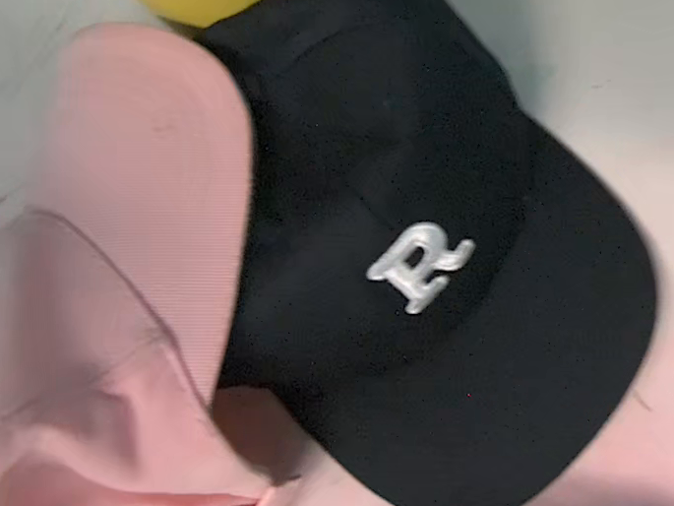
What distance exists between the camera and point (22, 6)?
1.538 feet

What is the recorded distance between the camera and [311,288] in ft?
0.841

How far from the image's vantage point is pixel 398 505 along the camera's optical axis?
312 mm

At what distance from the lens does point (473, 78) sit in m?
0.270

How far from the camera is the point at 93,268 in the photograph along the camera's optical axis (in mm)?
276

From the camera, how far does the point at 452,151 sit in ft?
0.844

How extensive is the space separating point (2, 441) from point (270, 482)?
0.307 feet

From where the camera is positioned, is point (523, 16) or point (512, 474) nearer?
point (512, 474)

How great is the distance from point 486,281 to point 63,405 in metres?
0.154

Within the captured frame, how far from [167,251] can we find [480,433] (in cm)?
14.5

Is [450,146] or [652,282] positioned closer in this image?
[450,146]

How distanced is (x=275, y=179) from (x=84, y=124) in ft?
0.276

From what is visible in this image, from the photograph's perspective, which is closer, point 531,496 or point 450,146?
point 450,146

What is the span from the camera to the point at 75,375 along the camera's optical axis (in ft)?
0.836

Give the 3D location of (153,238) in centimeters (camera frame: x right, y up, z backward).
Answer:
(-6.0, 0.6, -27.4)

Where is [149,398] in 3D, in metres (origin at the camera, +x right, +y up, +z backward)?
(-0.055, -0.043, -0.256)

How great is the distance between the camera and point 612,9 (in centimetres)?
33.5
